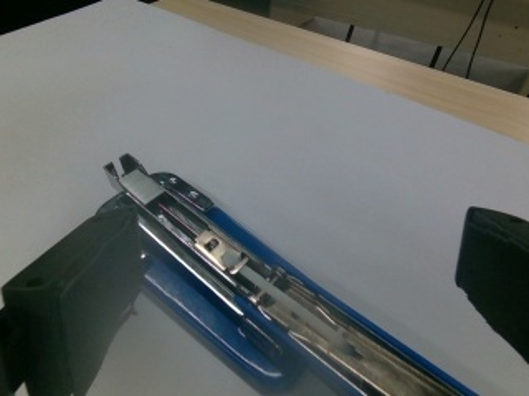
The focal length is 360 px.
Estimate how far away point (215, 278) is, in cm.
14.9
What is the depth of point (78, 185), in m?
0.23
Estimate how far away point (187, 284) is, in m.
0.16
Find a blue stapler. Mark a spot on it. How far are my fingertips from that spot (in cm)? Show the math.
Where the fingertips would meet: at (293, 225), depth ≈ 11.2 cm
Blue stapler: at (276, 325), depth ≈ 13.0 cm
Forward = object depth - fingertip depth = 13.0 - 11.2 = 1.8 cm
Right of the fingertips ≈ -0.5 cm
Down from the fingertips ≈ 3.8 cm
Straight-line distance = sqrt(forward^2 + right^2 + down^2) = sqrt(1.8^2 + (-0.5)^2 + 3.8^2) = 4.2 cm
